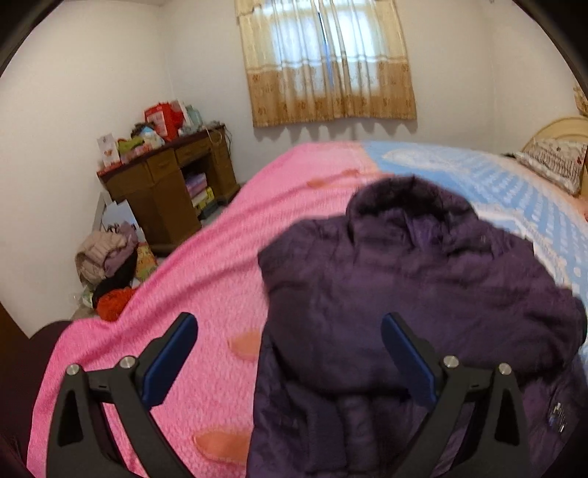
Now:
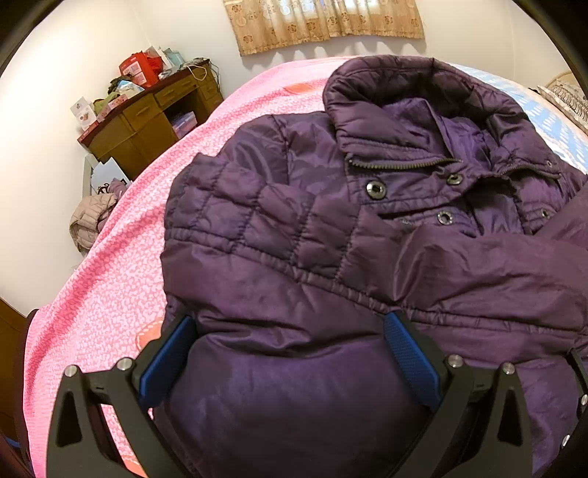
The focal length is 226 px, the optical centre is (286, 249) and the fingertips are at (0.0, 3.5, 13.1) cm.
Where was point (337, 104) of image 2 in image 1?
[354, 218]
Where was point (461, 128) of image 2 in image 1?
[424, 225]
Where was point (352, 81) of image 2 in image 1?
[363, 202]
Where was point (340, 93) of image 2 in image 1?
[356, 210]
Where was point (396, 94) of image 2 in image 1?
[387, 204]
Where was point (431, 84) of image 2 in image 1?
[410, 194]
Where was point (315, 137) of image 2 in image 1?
[339, 238]
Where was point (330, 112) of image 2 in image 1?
[350, 223]
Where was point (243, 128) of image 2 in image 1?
[296, 225]
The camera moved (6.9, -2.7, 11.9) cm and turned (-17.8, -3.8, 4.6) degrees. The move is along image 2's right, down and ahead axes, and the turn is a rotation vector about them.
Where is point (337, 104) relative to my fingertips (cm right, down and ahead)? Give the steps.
Match in image 1: (354, 218)
Lens distortion: too large to triangulate
Estimated depth ≈ 15.3 cm
Right of the camera ≈ 4.1 cm
Down from the camera ≈ -11.8 cm
From the fingertips = (right, down, depth) − fingertips = (4.1, -11.8, 15.3) − (0.0, 3.5, 13.1) = (4.1, -15.3, 2.2) cm
Between the fingers? no
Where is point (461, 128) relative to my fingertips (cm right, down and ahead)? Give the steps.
Match in image 1: (424, 225)
Lens distortion: too large to triangulate
Estimated depth ≈ 14.2 cm
Right of the camera ≈ 16.5 cm
Down from the camera ≈ -11.4 cm
From the fingertips = (right, down, depth) − fingertips = (16.5, -11.4, 14.2) − (0.0, 3.5, 13.1) = (16.5, -14.9, 1.1) cm
Between the fingers? no
